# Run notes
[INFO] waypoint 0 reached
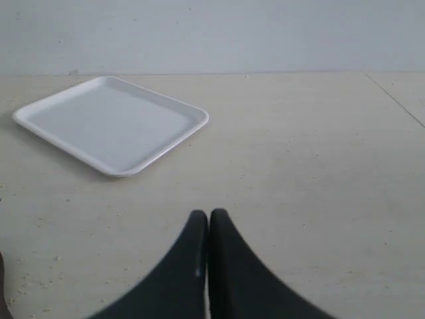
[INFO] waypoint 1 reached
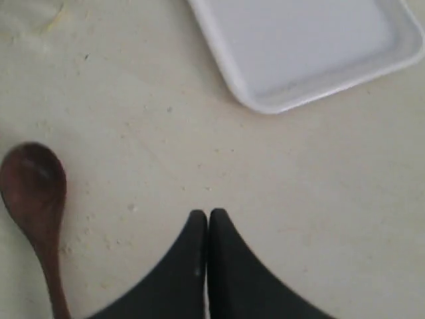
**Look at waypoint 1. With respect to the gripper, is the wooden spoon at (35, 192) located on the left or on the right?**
To line up with the wooden spoon at (35, 192), the gripper must shift left.

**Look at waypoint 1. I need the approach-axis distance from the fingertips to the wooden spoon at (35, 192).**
Depth-wise, along the approach, the wooden spoon at (35, 192) lies in front of the fingers by 0.086 m.

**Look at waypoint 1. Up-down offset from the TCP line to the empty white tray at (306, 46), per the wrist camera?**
From the hand camera's perspective, the empty white tray at (306, 46) is offset from the gripper centerline by 0.052 m up.

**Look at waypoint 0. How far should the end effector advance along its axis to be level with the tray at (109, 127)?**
The along-axis distance from the fingertips to the tray at (109, 127) works out to 0.375 m.

